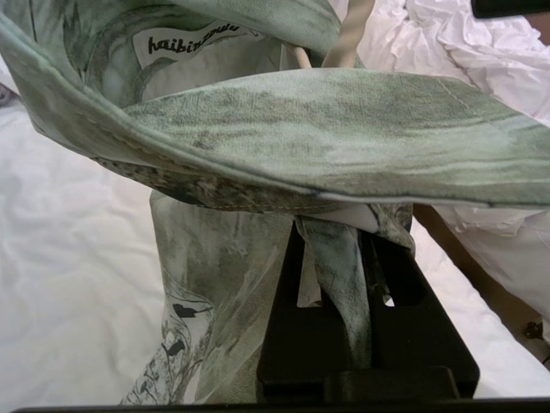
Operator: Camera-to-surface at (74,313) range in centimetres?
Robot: 41.1 centimeters
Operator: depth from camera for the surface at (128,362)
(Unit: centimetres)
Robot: 38.6 centimeters
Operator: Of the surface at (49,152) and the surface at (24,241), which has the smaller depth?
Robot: The surface at (24,241)
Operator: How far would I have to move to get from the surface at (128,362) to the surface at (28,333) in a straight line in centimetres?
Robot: 10.3 centimeters
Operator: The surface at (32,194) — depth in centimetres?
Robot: 49.6 centimeters
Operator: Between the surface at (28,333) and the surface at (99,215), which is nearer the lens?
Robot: The surface at (28,333)
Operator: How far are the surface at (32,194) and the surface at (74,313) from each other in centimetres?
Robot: 18.1 centimeters
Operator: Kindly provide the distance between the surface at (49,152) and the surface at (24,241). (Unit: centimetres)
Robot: 15.2 centimeters
